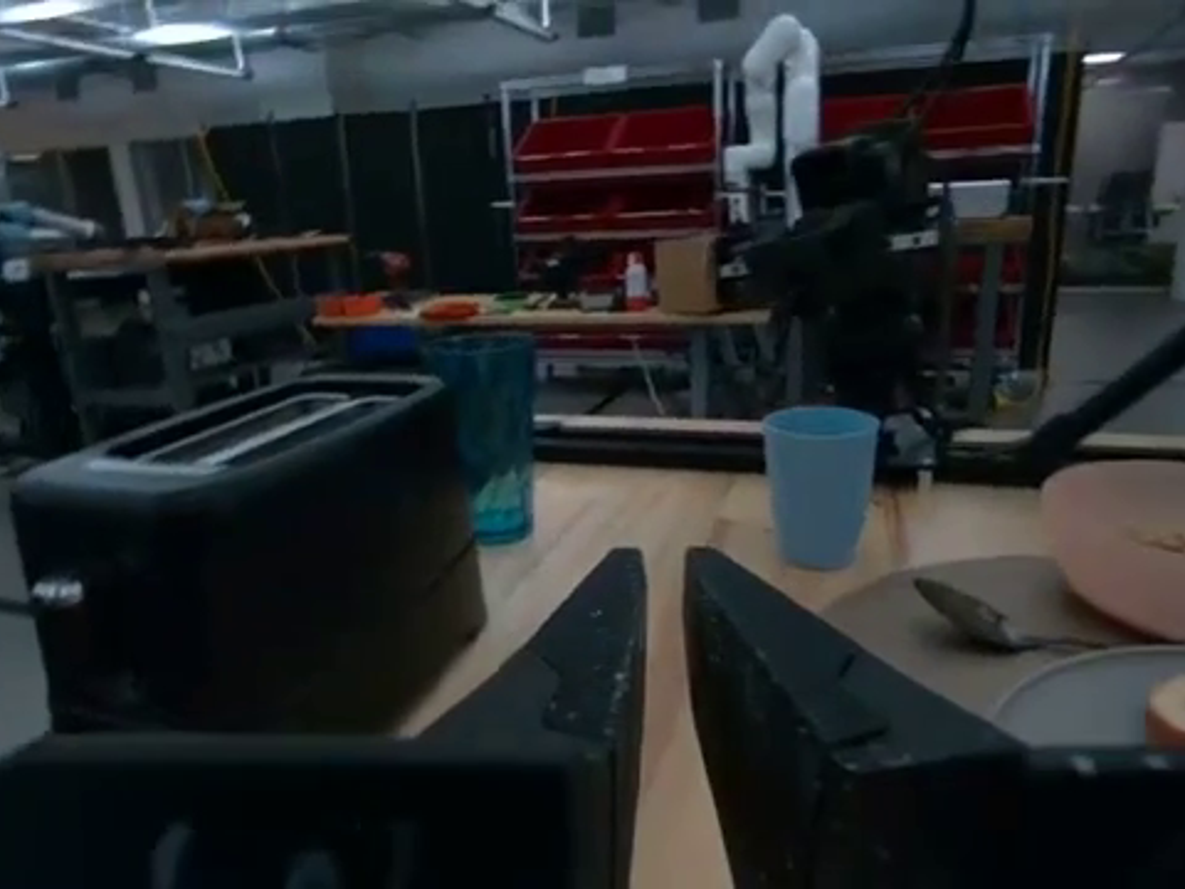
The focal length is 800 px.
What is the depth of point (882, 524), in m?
0.63
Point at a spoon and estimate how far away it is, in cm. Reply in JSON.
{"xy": [983, 626], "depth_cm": 45.3}
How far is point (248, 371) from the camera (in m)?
3.96
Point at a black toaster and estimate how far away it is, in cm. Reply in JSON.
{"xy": [248, 546], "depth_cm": 31.8}
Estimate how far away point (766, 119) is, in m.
2.63
